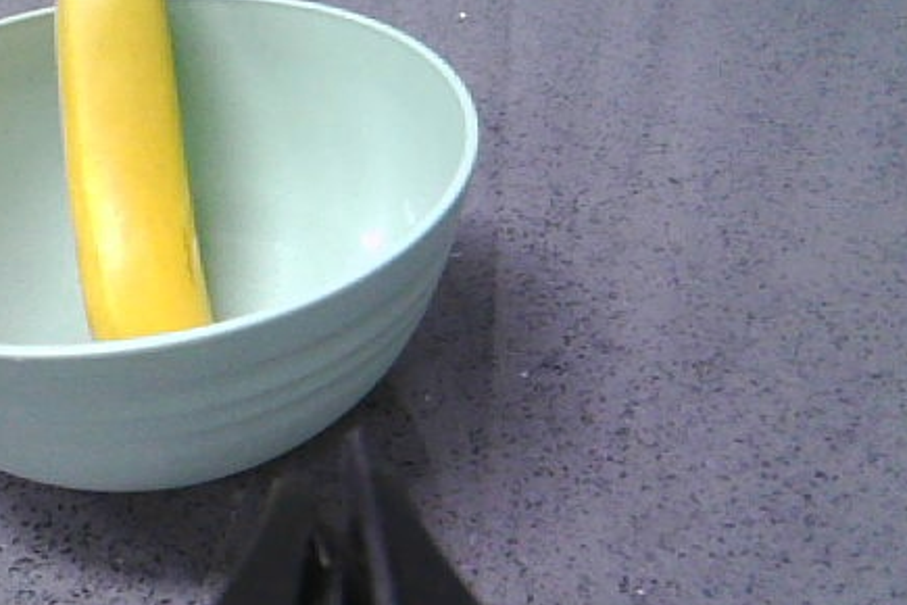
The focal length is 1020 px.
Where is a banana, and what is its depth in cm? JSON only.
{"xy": [132, 211], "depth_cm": 32.9}
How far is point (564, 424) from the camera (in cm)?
33.1
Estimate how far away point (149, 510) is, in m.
0.310
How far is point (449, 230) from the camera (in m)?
0.268
